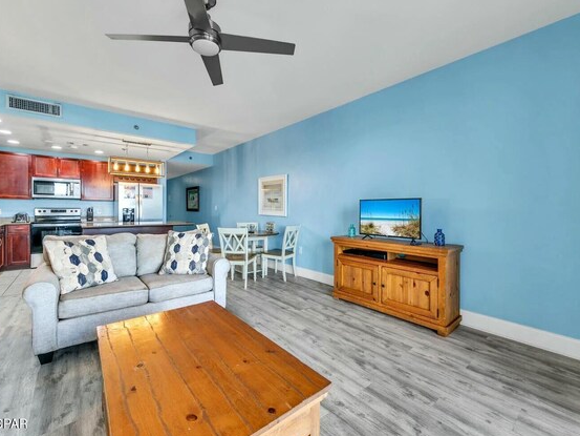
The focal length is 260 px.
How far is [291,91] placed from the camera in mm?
3592

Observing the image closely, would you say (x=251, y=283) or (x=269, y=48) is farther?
(x=251, y=283)

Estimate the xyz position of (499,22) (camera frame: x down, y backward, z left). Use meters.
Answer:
(-1.68, -2.31, -1.81)

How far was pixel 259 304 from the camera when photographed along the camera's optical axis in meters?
3.36

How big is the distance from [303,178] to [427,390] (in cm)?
363

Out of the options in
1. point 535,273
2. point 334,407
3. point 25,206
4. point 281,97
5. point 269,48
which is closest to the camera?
point 334,407

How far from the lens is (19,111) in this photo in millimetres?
3541

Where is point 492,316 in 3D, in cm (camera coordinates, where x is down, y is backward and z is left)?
(99, -267, -203)

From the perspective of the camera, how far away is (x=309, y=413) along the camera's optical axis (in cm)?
113

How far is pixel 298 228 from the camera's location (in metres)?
4.72

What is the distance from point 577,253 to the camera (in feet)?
7.40

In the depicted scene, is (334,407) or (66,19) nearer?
(334,407)

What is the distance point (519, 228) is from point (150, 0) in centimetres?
371

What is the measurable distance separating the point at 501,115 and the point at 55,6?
13.2 feet

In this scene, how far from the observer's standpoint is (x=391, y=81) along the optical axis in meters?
3.36

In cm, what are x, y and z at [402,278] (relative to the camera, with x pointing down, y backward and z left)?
(67, -289, -123)

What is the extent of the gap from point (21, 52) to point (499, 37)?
468 cm

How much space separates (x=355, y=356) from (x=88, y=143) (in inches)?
230

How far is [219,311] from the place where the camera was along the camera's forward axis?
79.2 inches

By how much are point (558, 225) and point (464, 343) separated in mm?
1324

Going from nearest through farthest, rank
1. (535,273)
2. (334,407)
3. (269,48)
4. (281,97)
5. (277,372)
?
(277,372)
(334,407)
(269,48)
(535,273)
(281,97)

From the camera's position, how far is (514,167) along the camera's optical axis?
2552 millimetres
